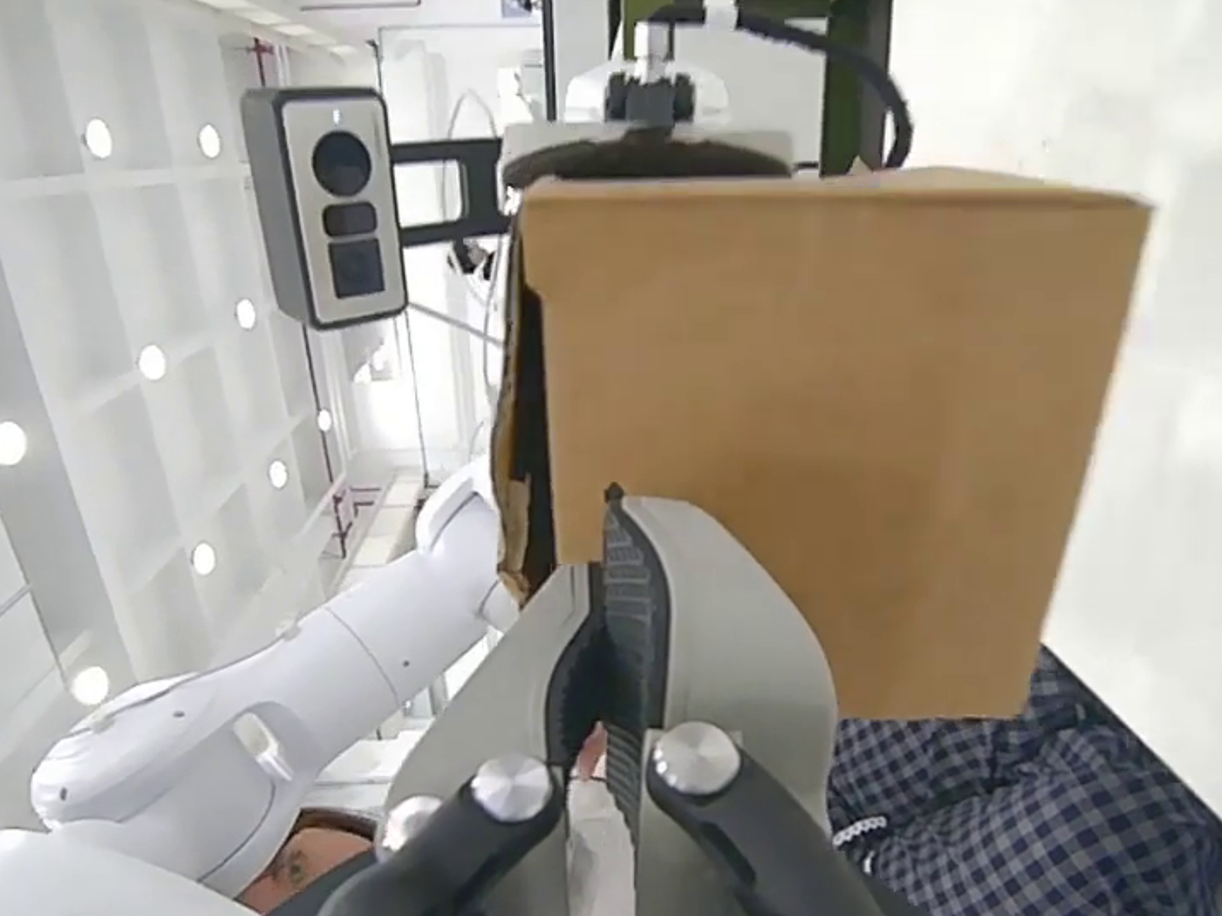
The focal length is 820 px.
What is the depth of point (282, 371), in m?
6.777
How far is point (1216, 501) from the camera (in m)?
0.315
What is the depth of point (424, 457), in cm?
707.4
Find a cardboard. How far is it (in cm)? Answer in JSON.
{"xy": [870, 375], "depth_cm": 11.0}
